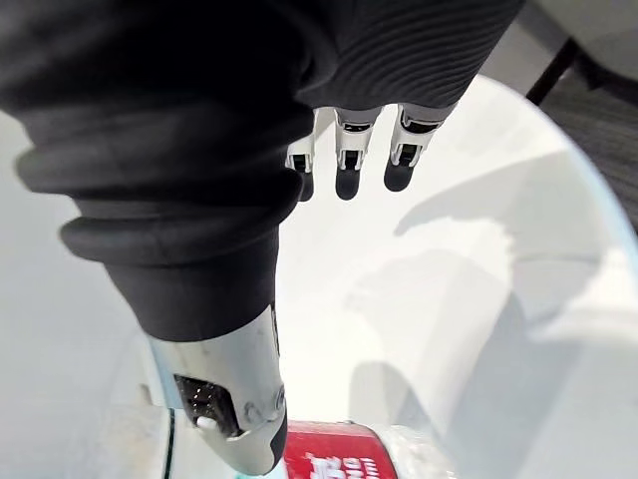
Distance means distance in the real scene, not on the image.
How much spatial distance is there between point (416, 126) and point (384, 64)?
6.5 centimetres

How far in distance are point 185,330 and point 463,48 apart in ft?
0.288

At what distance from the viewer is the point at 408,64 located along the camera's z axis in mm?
71

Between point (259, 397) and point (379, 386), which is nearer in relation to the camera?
point (259, 397)

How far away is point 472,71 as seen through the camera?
81mm

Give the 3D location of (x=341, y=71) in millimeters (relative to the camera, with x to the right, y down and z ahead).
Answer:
(7, -43, 72)

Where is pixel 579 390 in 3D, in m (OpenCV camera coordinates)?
(0.133, 0.070, 0.146)

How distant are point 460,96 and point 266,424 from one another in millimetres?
109

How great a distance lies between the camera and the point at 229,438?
7.4 centimetres

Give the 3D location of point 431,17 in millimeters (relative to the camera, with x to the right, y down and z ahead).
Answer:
(24, -47, 60)

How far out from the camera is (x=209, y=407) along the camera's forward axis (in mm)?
69

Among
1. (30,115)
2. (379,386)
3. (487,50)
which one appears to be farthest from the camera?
(379,386)

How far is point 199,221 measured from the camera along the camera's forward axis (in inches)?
2.00

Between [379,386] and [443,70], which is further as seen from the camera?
[379,386]

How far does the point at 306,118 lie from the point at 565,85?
104.1 centimetres

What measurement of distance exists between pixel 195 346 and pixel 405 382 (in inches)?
8.33

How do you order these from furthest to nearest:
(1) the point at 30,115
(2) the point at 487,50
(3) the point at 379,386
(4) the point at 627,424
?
(3) the point at 379,386 > (4) the point at 627,424 > (2) the point at 487,50 > (1) the point at 30,115

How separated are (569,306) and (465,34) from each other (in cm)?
16.2

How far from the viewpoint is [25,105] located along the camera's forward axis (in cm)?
4.1

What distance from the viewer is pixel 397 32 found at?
62 mm

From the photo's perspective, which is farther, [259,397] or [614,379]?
[614,379]

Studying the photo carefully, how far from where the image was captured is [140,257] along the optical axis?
52 millimetres

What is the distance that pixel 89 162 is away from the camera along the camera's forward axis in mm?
45
